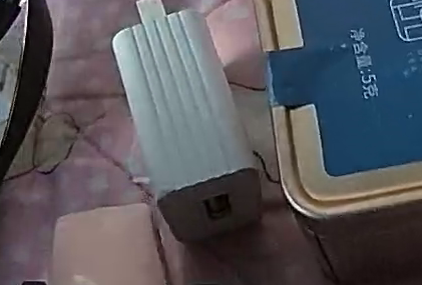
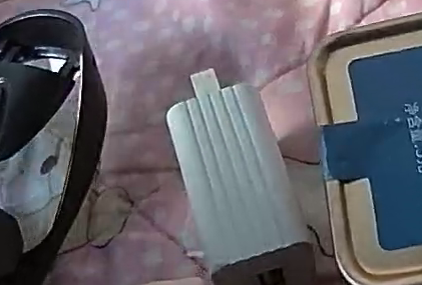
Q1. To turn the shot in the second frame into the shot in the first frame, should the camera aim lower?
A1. yes

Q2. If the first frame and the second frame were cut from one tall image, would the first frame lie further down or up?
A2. down

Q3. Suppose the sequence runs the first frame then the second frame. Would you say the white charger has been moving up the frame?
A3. no

